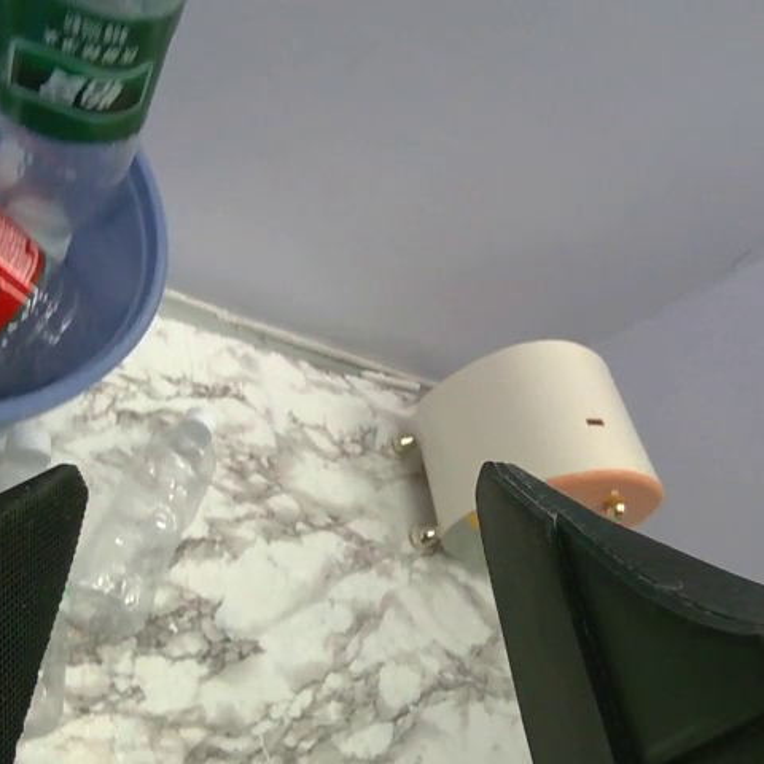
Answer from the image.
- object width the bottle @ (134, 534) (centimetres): 6.7
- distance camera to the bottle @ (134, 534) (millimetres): 553
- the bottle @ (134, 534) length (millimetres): 199
